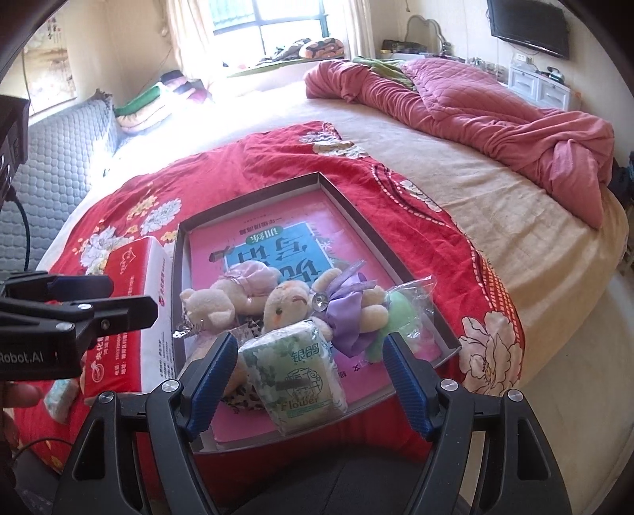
how far away is the point at x=167, y=294 from the camera in this shot
In mm, please. Number only.
223

Distance from the point at x=449, y=279 to the point at x=372, y=398? In mm, please. Number only.
147

distance from camera to the point at x=372, y=398? In mm, please. Number only.
160

In terms of distance from the camera, by what margin does the point at x=188, y=79 exceed the point at x=391, y=424? In mm, please. Number only.
1518

hey which is further back, the point at x=341, y=300 or the point at x=449, y=279
point at x=449, y=279

Give me the range from the camera to the point at x=236, y=327. In mm, please. Number only.
190

Distance, the point at x=188, y=79 to the point at x=167, y=294? In mm, please. Number only.
2709

